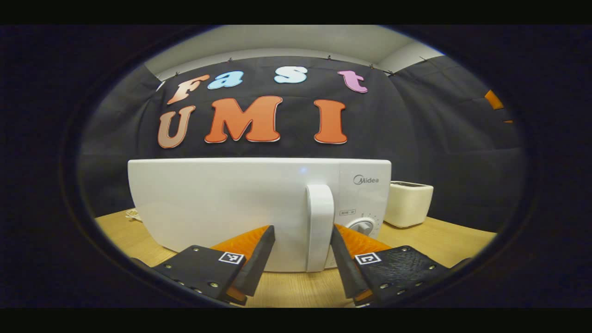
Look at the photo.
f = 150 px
The range from the camera to pixel (207, 110) is 64.0 centimeters.
The z-distance from the camera to pixel (387, 143) is 70.4 centimeters.
From the lens, pixel (274, 255) is about 13.8 centimeters away.
Depth-wise, of pixel (406, 121) and pixel (205, 188), the nearer is pixel (205, 188).
The camera is separated from pixel (285, 181) by 13.1 centimeters.
The distance separating pixel (205, 188) and pixel (408, 136) is roughly 101.6 centimeters.
From where the picture was taken, pixel (408, 136) is about 71.0 centimeters away.
